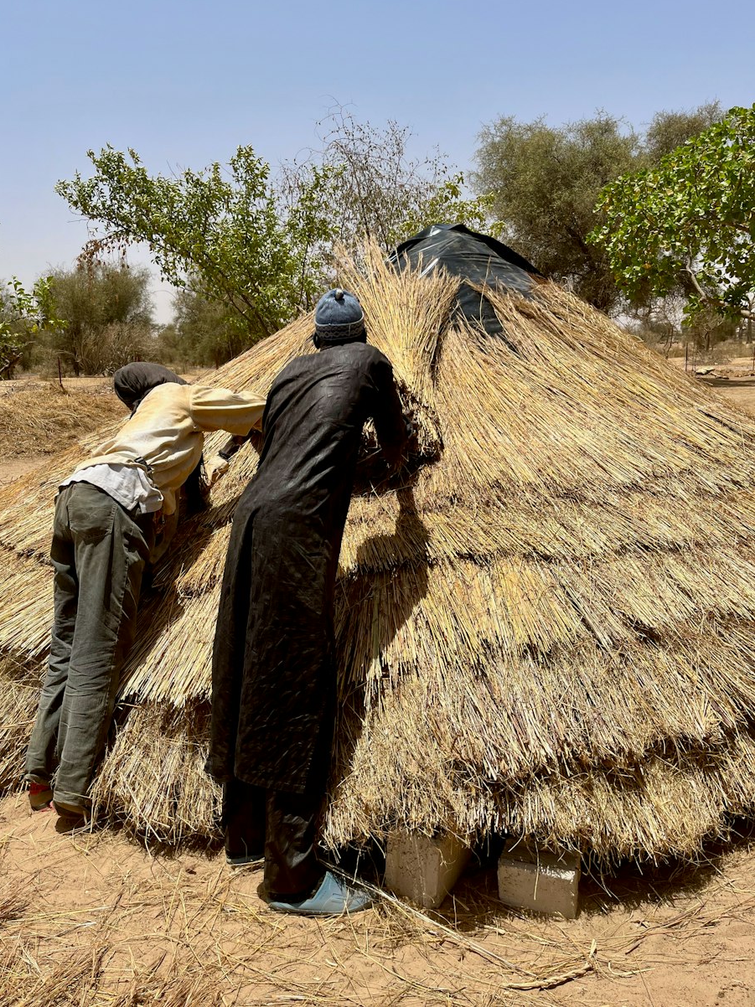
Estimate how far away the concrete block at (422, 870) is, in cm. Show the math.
Edges: (385, 856), (470, 856)
Actual size ≈ 28.2 cm
Size in pixels = 470 − 385 = 85 px
Focal length ≈ 770 px
Depth = focal length × actual size / size in pixels = 770 × 28.2 / 85 = 255.5 cm
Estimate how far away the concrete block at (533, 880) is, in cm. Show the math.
Edges: (497, 879), (579, 879)
Actual size ≈ 26.9 cm
Size in pixels = 579 − 497 = 82 px
Depth = focal length × actual size / size in pixels = 770 × 26.9 / 82 = 252.6 cm
